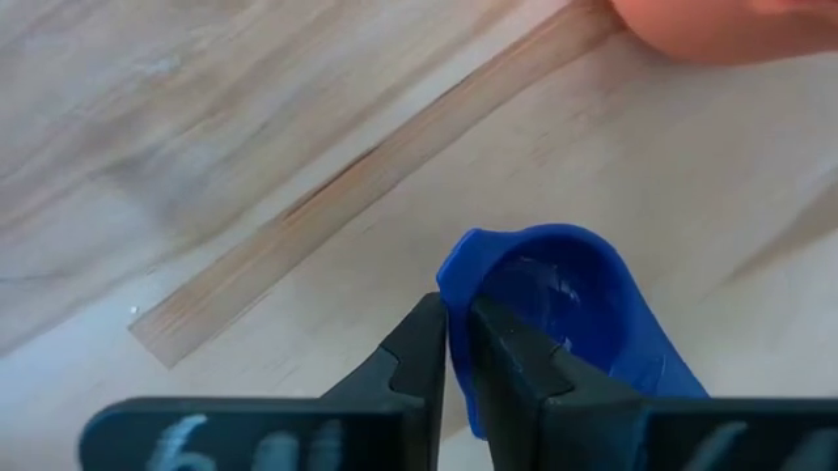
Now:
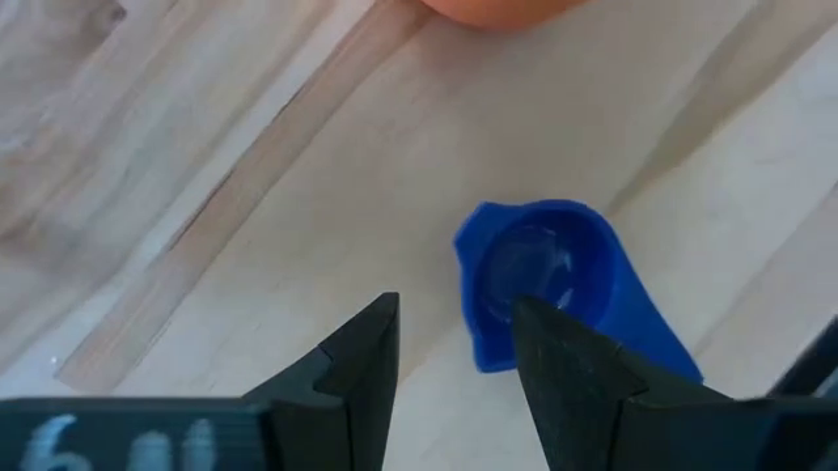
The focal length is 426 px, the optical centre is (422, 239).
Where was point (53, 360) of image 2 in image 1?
[132, 310]
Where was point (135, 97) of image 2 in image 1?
[296, 47]
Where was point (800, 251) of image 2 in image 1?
out of view
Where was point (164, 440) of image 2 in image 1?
on the gripper
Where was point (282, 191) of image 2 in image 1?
[417, 181]
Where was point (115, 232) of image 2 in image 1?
[235, 186]
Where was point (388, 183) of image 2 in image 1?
[525, 198]
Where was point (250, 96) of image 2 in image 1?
[414, 73]
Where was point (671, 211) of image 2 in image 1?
[787, 288]
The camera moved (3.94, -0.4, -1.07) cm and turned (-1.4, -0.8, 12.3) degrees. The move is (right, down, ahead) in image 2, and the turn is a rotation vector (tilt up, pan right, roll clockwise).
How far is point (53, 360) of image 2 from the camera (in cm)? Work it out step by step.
Match in image 1: (132, 310)
Lens distortion: small
With the camera's turn undone = (132, 310) rotated by (1.4, 0.8, -12.3) degrees = (162, 357)
Disparity in x = 162 − 53 = 109 px
Pixels from centre = 162 − 422 = -260 px
Depth = (focal length × move right − pixels from centre × move ahead) / disparity = (426 × 3.94 − (-260) × (-1.07)) / 109 = (1678.44 − 278.2) / 109 = 1400.24 / 109 = 12.8 cm
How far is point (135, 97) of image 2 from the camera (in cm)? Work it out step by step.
Match in image 1: (296, 47)
Lens distortion: small
With the camera's turn undone = (296, 47) rotated by (1.4, 0.8, -12.3) degrees = (262, 66)
Disparity in x = 262 − 135 = 127 px
Pixels from centre = 262 − 422 = -160 px
Depth = (focal length × move right − pixels from centre × move ahead) / disparity = (426 × 3.94 − (-160) × (-1.07)) / 127 = (1678.44 − 171.2) / 127 = 1507.24 / 127 = 11.9 cm
